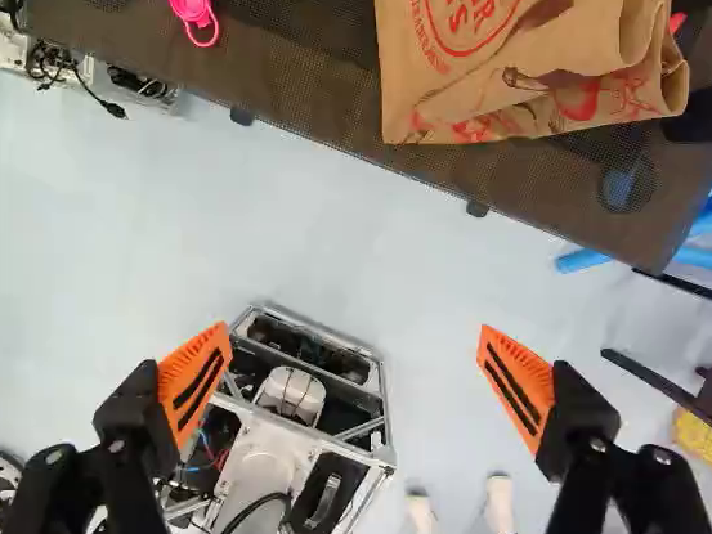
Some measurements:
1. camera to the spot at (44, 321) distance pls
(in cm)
The spot at (44, 321) sits about 127.6 cm away.
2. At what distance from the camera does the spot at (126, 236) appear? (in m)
Looks like 1.182 m.
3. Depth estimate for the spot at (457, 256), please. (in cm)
I'd say 116.9 cm.
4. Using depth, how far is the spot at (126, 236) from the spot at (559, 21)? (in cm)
143.0 cm or so.
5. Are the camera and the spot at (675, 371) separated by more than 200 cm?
no
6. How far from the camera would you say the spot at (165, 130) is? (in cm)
Close to 108.2 cm.
